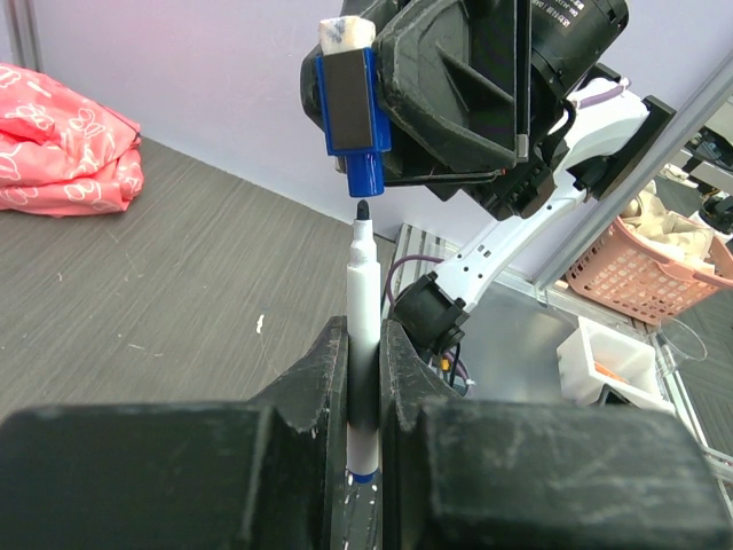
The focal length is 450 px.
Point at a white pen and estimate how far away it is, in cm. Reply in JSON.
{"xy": [362, 269], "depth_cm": 11.7}
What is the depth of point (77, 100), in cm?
66.9
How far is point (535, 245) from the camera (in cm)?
84.2
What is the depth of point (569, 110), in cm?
34.6
